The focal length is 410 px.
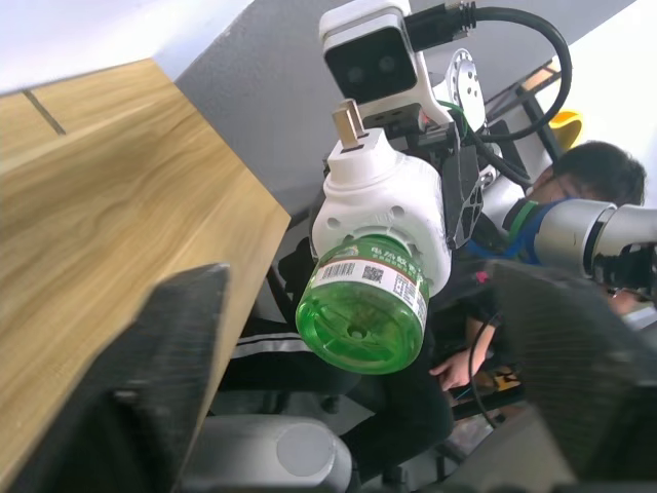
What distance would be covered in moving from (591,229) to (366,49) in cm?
23.6

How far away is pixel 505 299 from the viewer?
0.10 metres

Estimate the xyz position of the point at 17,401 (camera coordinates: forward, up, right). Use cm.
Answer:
(25.4, -9.9, -19.4)

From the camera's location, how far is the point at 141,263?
0.38m

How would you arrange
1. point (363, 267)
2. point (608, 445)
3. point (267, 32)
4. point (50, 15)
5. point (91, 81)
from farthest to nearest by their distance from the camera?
1. point (267, 32)
2. point (91, 81)
3. point (50, 15)
4. point (363, 267)
5. point (608, 445)

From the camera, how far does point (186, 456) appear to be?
0.07m

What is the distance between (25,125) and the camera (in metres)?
0.36

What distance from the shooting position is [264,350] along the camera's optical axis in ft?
2.89

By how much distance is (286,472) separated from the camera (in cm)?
40.8

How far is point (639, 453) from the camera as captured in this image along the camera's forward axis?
0.202 feet

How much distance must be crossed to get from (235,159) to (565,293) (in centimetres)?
59.4

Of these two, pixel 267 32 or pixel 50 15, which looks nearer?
pixel 50 15

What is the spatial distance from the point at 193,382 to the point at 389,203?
102 mm

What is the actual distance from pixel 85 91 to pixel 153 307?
1.500 feet

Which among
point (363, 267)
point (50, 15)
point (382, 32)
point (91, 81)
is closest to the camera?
point (363, 267)

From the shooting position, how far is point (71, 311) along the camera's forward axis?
1.008 ft

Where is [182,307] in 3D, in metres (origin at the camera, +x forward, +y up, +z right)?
(0.075, -0.012, -0.027)

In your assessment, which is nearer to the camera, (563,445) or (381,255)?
(563,445)

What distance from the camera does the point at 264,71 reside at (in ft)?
2.45

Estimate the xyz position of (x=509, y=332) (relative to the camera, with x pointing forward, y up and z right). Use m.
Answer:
(0.092, -0.020, 0.041)

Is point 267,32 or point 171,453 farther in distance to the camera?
point 267,32

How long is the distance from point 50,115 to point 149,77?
0.633 feet

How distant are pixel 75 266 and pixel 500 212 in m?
0.36
